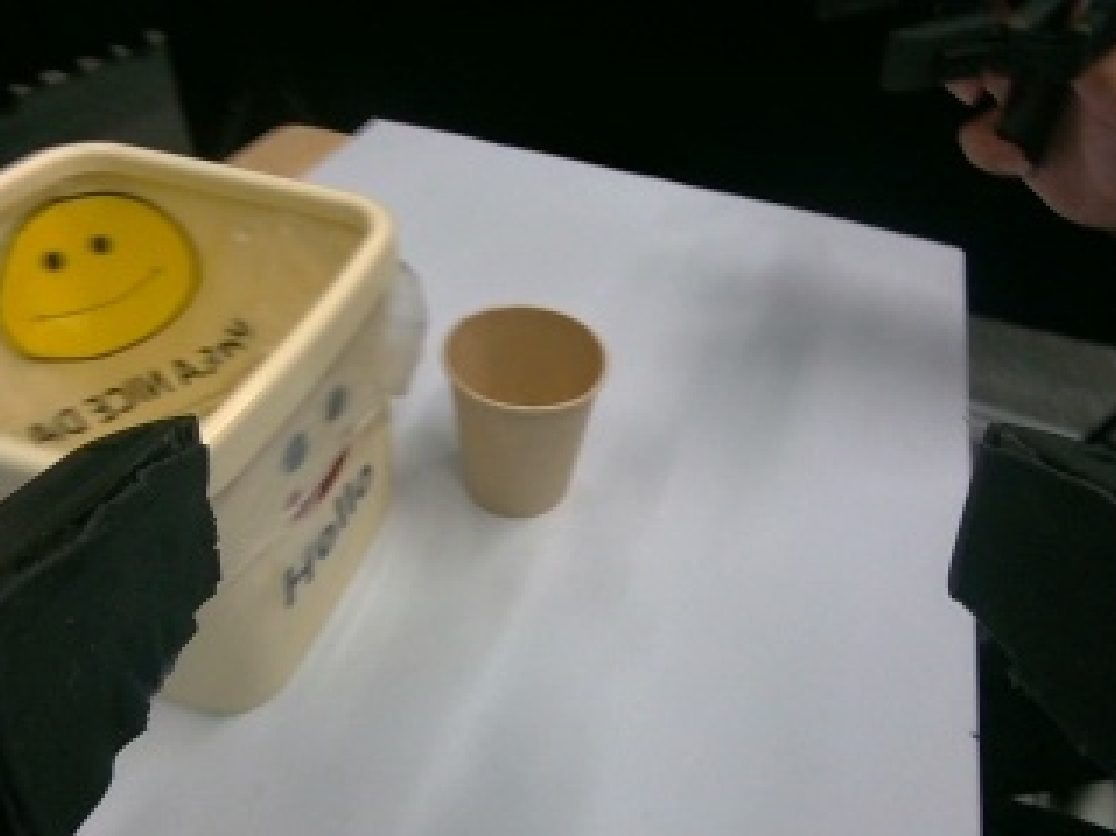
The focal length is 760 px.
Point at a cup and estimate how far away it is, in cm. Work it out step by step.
Location: (523, 355)
Edge pixels: (524, 309), (524, 515)
Size in the image = 515 - 309 = 206 px
Physical size ~ 9.9 cm
Distance = focal length * physical size / size in the image = 760 * 9.9 / 206 = 36.5 cm
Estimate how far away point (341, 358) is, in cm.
26.2
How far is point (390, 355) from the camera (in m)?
0.301
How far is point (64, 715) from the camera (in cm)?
6.4
